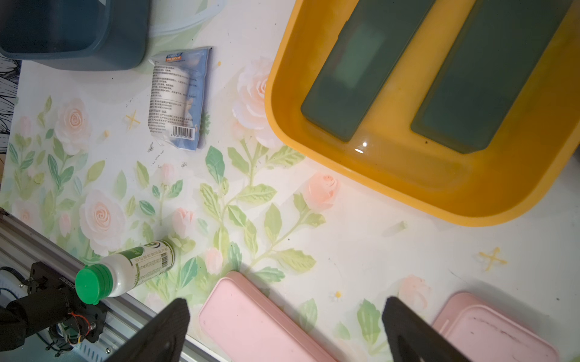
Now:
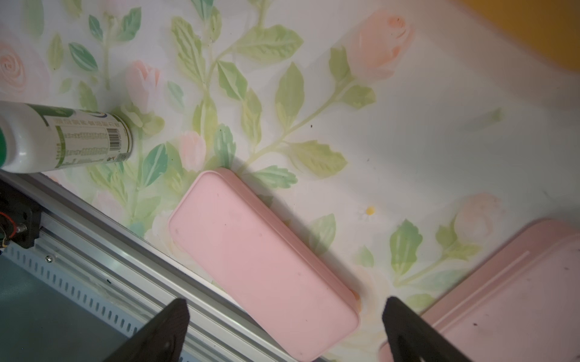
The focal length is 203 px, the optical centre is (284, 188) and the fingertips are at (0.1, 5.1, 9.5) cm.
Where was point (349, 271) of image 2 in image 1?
[333, 344]
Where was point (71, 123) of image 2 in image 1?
[143, 259]
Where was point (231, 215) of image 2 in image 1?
[241, 308]
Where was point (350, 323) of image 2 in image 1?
out of view
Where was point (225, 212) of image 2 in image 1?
[236, 306]
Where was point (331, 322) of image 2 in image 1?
out of view
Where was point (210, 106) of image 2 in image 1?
[224, 231]
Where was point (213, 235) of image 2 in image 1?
[229, 324]
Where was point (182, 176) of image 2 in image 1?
[207, 278]
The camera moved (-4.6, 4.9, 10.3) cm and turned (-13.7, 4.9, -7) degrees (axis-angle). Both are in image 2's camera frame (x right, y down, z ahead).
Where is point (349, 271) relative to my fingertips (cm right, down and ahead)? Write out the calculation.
In image 1: (333, 344)
Lens distortion: small
With the camera's turn undone = (333, 344) rotated by (13.7, -4.9, 7) degrees = (296, 279)
Shift in x = 296 − 349 = -53 px
Pixels from centre = 296 − 284 = 12 px
Depth = (focal length × move right − pixels from centre × move ahead) / shift = (203 × (-4.6) − 12 × 10.3) / (-53) = (-933.8 − 123.6) / (-53) = -1057.4 / (-53) = 20.0 cm
Right of the camera ≈ 6.4 cm
Down from the camera ≈ 7.6 cm
From the fingertips = (right, down, depth) − fingertips = (6.4, 7.6, 20.0) − (0.1, 5.1, 9.5) = (6.3, 2.5, 10.5) cm
If I closed now, would that point be between the fingertips? no
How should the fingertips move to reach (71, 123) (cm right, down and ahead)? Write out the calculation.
In image 1: (143, 259)
Lens distortion: small, but non-square pixels can throw off triangulation
Depth ≈ 16.8 cm
Right of the camera ≈ -17.7 cm
Down from the camera ≈ -5.1 cm
From the fingertips = (right, down, depth) − fingertips = (-17.7, -5.1, 16.8) − (0.1, 5.1, 9.5) = (-17.8, -10.2, 7.3) cm
If I closed now, would that point be between the fingertips? no
